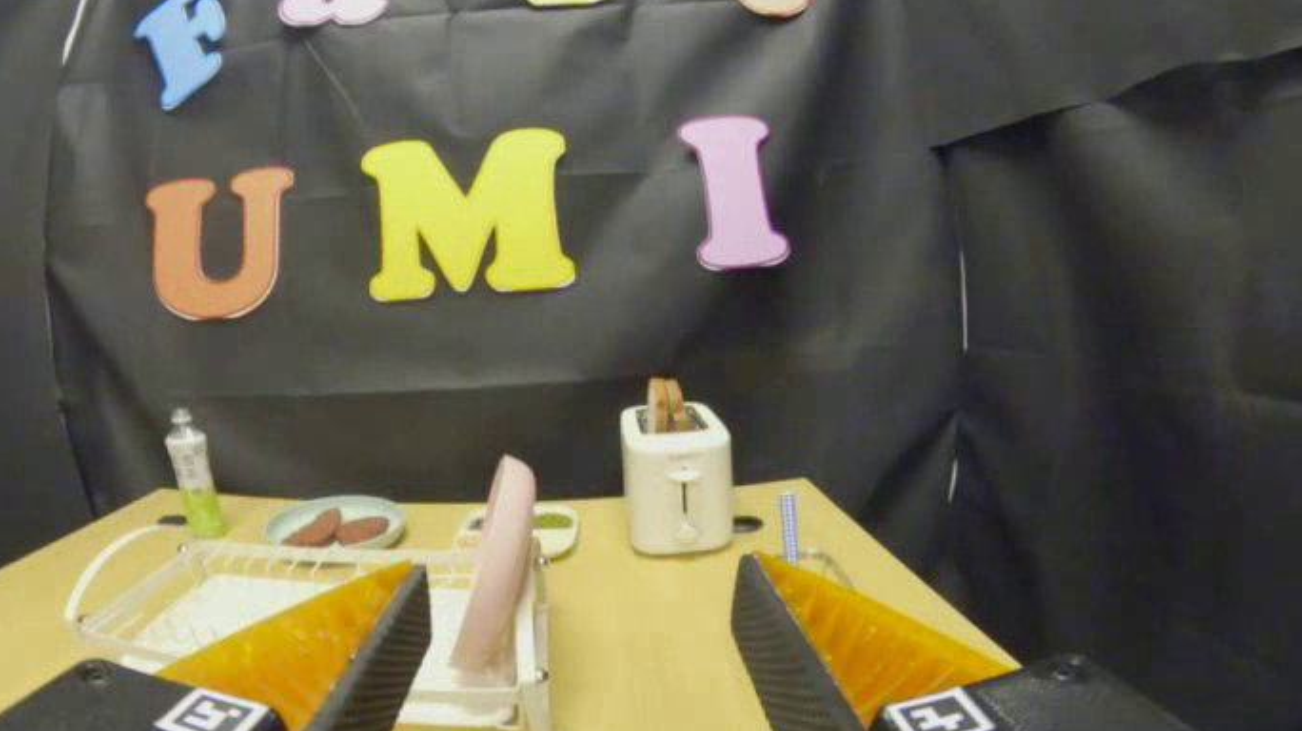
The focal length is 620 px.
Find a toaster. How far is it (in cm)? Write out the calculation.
Location: (676, 478)
Edges: (625, 482), (730, 474)
Size in pixels = sqrt((730 - 625)^2 + (482 - 474)^2) = 105 px
Real size ≈ 11.9 cm
Depth = focal length * real size / size in pixels = 620 * 11.9 / 105 = 70.3 cm
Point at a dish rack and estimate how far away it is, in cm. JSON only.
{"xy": [269, 596], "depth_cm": 51.7}
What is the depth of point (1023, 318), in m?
0.831
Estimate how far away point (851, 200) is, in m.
1.024
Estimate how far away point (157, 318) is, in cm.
94.2
